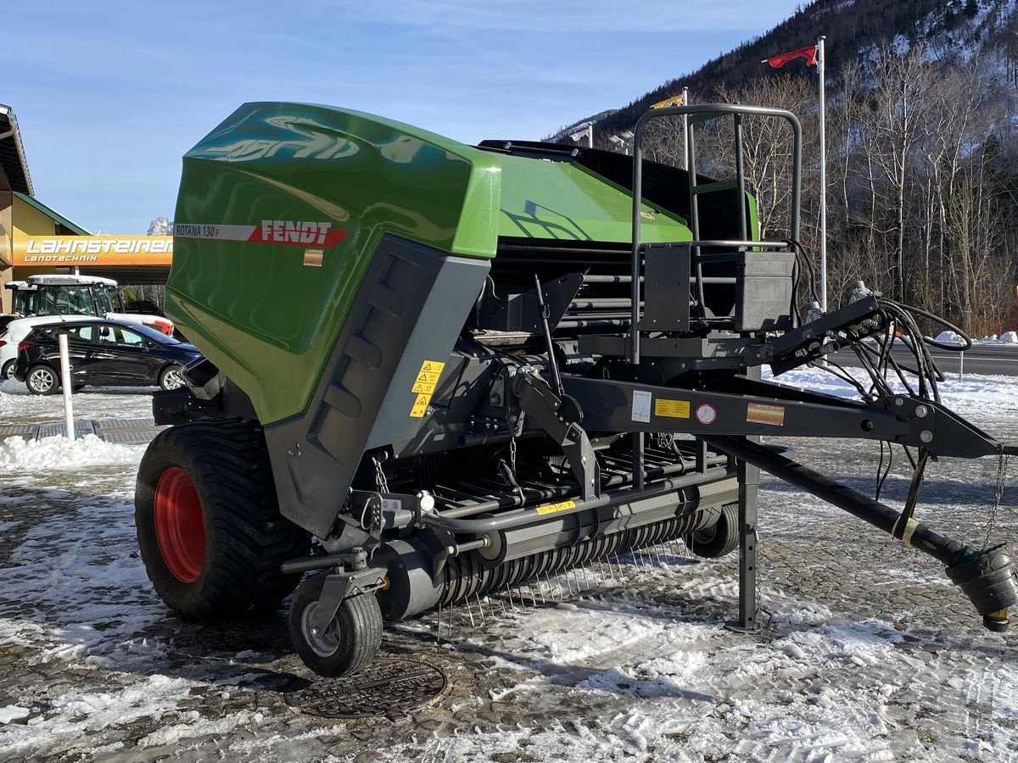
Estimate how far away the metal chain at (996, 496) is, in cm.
332.4
